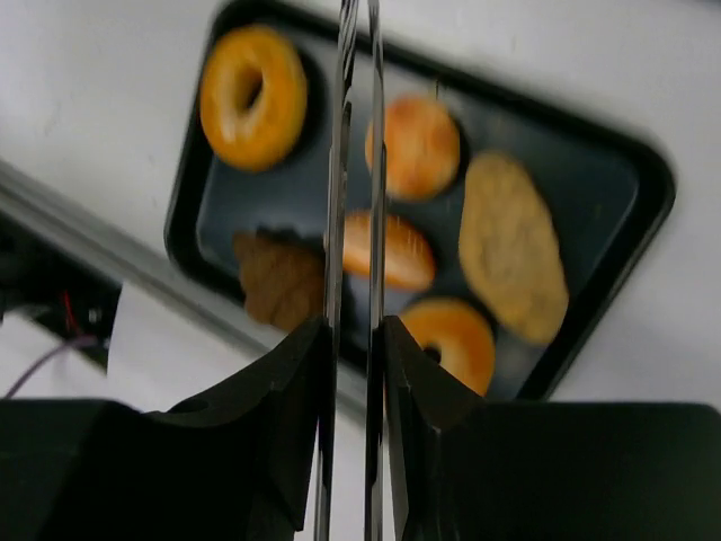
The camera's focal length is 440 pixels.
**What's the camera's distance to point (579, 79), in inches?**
~10.9 in.

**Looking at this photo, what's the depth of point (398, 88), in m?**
~0.315 m.

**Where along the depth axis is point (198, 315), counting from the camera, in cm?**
~42.3 cm.

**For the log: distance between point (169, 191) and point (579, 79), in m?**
~0.345 m.

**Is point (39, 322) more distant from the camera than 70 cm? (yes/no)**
No.

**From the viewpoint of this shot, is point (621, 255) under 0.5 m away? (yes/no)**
Yes.

